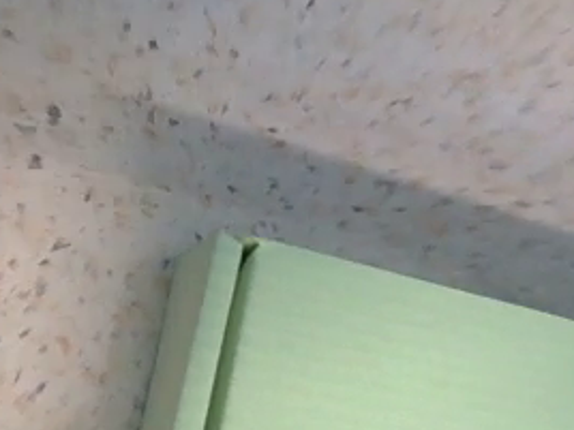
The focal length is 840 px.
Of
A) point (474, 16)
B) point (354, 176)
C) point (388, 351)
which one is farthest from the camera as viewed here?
point (474, 16)

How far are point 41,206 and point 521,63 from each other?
14.5 centimetres

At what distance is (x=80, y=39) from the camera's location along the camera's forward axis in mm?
198

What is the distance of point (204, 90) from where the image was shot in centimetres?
20.8

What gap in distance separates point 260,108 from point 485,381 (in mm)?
87

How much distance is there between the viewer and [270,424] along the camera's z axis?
0.160 meters

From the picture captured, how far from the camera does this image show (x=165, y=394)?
0.595ft

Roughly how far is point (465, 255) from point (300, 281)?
7.8 centimetres

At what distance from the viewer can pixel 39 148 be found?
0.627 feet

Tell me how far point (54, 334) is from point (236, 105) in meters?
0.070

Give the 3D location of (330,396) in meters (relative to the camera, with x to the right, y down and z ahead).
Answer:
(0.009, 0.036, 0.166)

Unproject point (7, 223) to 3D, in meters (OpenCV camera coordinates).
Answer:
(-0.061, 0.002, 0.186)

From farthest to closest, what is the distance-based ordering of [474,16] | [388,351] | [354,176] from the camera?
[474,16] > [354,176] > [388,351]

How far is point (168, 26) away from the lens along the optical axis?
0.207 metres

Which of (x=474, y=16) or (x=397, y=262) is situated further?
(x=474, y=16)

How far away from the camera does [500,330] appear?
0.185 meters

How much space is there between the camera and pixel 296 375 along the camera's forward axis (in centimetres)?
16.4

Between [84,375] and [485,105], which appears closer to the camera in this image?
[84,375]

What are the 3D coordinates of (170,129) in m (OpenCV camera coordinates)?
(-0.028, -0.021, 0.203)

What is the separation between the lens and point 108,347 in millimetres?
191

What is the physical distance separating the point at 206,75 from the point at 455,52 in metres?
0.076

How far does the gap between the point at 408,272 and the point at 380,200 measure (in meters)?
0.021
